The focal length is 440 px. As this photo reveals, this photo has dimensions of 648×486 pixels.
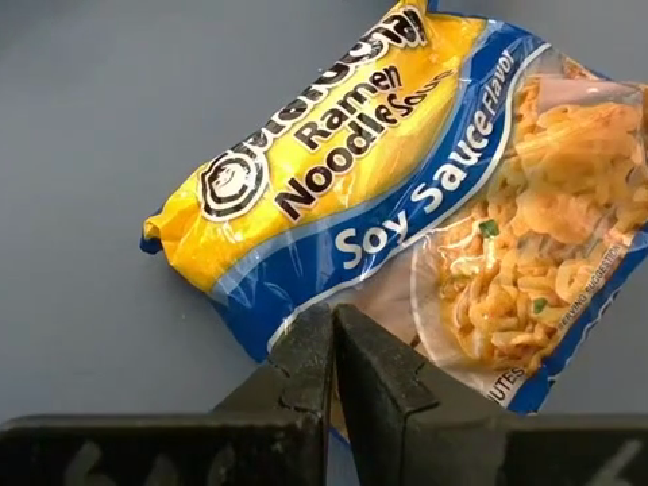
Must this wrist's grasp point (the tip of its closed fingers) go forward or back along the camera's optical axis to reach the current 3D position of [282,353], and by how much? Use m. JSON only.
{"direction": "back", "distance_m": 0.033}

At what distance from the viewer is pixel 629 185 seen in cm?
11.4

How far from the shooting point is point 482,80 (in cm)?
12.4

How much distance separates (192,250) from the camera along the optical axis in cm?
11.2

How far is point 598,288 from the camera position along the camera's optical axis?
0.110m

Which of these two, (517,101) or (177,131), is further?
(177,131)

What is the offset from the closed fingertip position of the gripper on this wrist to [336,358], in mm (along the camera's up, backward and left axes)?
(-4, 18, 0)

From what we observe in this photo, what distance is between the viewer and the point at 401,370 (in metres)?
0.072

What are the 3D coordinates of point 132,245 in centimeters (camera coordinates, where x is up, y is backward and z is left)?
(-0.1, -13.7, 6.2)

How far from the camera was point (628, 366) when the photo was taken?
0.132 m

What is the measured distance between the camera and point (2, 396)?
11.4cm

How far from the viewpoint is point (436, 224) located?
11.2cm

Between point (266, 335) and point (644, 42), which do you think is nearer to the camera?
point (266, 335)

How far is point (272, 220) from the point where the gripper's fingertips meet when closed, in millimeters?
30

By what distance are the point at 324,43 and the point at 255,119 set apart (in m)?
0.050

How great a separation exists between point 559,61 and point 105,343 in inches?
6.04

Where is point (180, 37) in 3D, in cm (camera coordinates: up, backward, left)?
(8.7, -18.1, 6.1)

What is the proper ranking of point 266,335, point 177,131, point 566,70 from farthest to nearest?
point 177,131 > point 566,70 > point 266,335

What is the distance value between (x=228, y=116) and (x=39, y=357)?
10.3cm

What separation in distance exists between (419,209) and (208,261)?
0.181 feet

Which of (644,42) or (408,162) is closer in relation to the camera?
(408,162)

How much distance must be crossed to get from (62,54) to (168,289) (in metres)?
0.117

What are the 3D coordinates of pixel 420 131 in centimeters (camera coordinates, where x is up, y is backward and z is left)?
(2.9, -11.8, -2.5)

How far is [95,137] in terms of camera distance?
155 mm

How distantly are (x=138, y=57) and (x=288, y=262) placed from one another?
0.125 metres

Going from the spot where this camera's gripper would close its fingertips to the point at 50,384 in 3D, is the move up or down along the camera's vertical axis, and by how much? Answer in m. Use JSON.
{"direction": "down", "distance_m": 0.019}

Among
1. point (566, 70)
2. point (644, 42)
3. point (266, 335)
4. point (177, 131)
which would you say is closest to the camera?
point (266, 335)
